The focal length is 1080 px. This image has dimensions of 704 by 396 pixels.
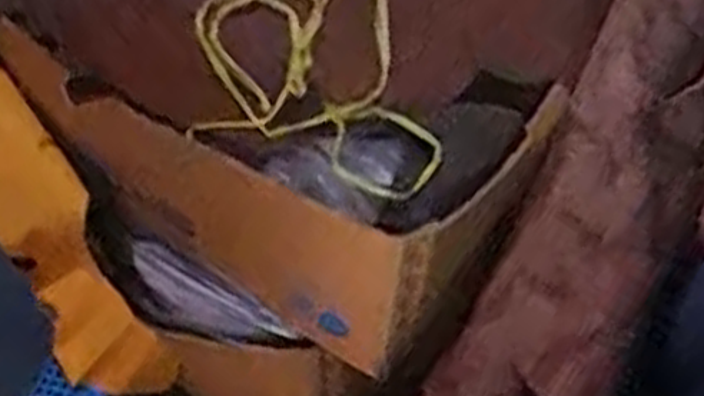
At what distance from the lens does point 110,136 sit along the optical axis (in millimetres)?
1288

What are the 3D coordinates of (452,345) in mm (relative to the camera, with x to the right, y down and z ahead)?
(125, 183, 1355)

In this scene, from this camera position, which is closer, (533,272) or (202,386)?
(533,272)

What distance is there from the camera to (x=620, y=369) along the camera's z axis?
1.226 meters

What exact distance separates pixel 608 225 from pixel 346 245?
0.293m

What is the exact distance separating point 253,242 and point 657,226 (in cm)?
44.2

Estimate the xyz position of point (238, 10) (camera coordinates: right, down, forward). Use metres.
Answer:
(-0.148, -0.245, 1.411)

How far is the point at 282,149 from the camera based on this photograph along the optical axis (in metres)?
1.262

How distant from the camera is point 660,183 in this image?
114.8cm

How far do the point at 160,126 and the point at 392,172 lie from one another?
26.9cm

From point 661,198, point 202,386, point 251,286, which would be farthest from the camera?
point 202,386

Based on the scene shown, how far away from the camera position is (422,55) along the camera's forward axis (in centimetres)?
139.3

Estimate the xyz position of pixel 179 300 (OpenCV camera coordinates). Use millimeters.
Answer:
(-218, 130, 1359)

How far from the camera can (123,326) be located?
1335 millimetres

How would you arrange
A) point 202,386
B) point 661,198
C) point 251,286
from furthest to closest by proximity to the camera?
point 202,386 → point 251,286 → point 661,198

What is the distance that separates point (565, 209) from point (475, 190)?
5.53 inches

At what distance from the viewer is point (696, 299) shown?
1.155 m

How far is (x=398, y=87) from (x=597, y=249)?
0.362 meters

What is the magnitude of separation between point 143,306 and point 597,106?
622mm

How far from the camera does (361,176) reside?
1233mm

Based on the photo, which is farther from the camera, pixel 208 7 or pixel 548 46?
pixel 208 7

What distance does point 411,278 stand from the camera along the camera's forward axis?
1146mm

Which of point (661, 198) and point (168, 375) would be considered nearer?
point (661, 198)
